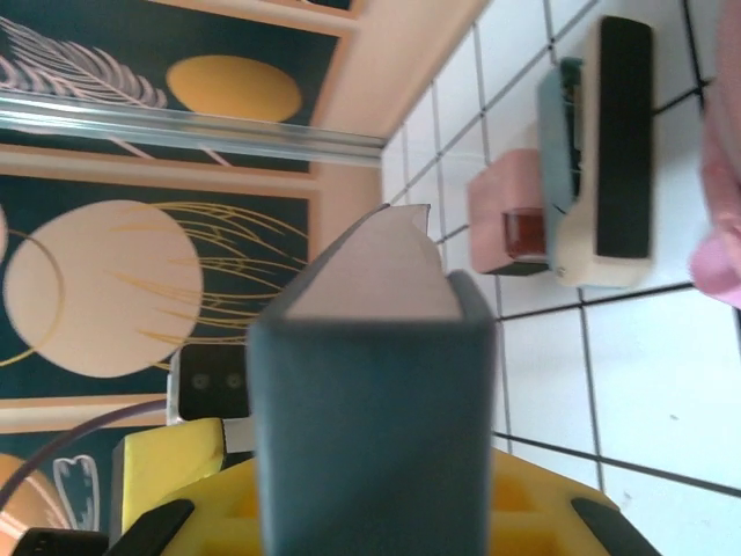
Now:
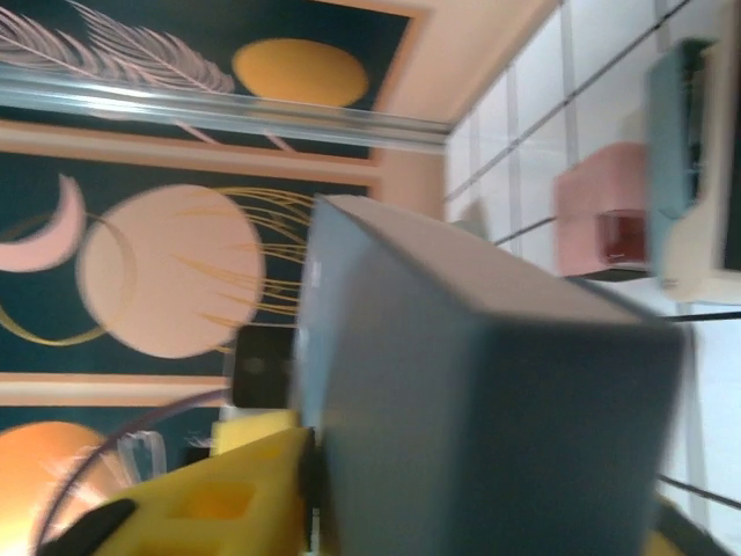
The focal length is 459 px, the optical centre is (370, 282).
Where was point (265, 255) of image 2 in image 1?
[206, 269]
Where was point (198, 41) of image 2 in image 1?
[128, 56]
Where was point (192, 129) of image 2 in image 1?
[125, 143]
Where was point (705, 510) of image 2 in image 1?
[602, 474]
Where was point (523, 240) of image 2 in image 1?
[450, 242]
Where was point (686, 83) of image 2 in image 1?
[569, 96]
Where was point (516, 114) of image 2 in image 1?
[439, 127]
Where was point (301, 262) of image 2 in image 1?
[244, 275]
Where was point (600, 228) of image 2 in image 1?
[504, 226]
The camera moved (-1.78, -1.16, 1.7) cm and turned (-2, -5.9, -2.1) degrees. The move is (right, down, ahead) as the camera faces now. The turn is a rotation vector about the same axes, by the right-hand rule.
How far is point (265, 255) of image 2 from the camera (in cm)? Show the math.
Same point in image 1: (206, 269)
Lens distortion: small
Without the rotation = (206, 269) rotated by (2, 5.9, 2.1) degrees = (258, 249)
Disparity in x = 258 - 265 = -7 px, too small to triangulate
Estimated depth: about 69.4 cm
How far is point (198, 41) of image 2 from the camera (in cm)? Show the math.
Same point in image 1: (128, 56)
Lens distortion: small
Without the rotation = (128, 56) rotated by (2, 5.9, 2.1) degrees = (190, 39)
Disparity in x = 190 - 198 = -8 px, too small to triangulate
Estimated depth: about 55.7 cm
